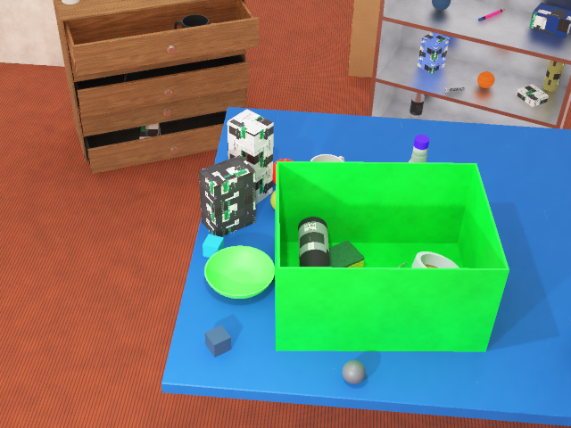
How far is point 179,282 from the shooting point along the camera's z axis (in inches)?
103.09

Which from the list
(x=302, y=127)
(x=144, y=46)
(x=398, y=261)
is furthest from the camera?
(x=144, y=46)

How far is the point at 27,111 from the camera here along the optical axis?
130.20 inches

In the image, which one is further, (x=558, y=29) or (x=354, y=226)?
(x=558, y=29)

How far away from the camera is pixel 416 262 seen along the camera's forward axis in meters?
1.590

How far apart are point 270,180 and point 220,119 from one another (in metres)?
1.469

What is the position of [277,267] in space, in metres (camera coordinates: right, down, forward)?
(-0.013, 0.091, 1.405)

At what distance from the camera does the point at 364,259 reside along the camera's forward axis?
1.733 m

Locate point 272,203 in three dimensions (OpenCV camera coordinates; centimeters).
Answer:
(-2.9, -2.3, 181.9)

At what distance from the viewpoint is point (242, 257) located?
5.601 ft

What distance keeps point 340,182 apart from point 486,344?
42.6cm

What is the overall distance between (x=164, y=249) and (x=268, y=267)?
1117 millimetres

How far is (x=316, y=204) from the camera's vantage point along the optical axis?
169.8cm

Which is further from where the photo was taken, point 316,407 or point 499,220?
point 316,407

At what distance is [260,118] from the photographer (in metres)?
1.776

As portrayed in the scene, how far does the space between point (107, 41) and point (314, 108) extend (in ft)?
3.415

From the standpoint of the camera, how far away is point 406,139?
2.065 metres

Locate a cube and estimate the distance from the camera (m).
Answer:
(212, 245), 1.709 m
